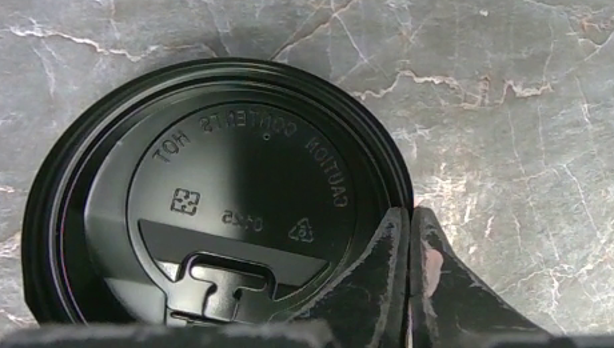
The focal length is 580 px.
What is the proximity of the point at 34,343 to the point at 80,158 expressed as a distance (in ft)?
0.400

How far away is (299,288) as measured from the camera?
0.534ft

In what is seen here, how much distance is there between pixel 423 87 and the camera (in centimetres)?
17.1

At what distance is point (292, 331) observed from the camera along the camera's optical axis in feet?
0.115

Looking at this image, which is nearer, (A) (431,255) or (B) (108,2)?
(A) (431,255)

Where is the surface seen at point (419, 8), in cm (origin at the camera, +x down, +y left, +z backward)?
(-4.9, -3.3, -16.5)

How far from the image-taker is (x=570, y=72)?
0.565 feet

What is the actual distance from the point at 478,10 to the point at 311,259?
0.289 feet

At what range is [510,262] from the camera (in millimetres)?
188

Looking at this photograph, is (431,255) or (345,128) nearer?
(431,255)

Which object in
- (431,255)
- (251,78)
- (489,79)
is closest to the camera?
(431,255)

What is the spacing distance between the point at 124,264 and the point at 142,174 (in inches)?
0.95

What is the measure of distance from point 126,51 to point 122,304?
67mm

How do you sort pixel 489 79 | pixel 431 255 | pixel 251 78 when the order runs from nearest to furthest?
pixel 431 255 < pixel 251 78 < pixel 489 79

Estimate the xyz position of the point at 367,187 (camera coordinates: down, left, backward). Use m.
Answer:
(0.004, -0.017, -0.157)

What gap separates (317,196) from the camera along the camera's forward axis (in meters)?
0.158

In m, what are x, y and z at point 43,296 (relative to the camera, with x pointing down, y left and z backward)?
(0.029, 0.062, -0.154)

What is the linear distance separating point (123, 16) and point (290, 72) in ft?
0.157

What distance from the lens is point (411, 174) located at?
178 millimetres

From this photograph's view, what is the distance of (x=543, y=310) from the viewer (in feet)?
0.635

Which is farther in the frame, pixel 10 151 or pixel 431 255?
pixel 10 151

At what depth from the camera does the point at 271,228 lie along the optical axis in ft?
0.523

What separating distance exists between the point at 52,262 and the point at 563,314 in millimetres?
159
